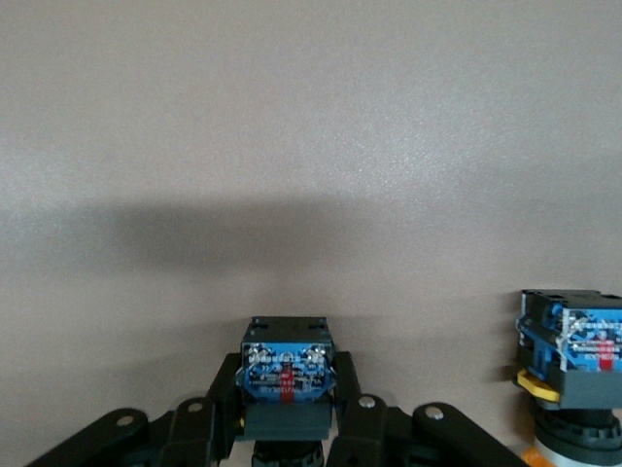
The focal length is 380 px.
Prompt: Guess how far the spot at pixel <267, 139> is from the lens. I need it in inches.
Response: ~5.9 in

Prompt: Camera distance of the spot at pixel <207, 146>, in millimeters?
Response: ~151 mm

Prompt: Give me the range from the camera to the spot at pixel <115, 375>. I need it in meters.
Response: ~0.161 m

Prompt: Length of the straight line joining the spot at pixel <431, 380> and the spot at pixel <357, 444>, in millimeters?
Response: ~84 mm

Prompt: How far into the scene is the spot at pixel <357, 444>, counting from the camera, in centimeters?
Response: ~9.0 cm

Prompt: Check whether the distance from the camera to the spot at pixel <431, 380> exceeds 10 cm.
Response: yes

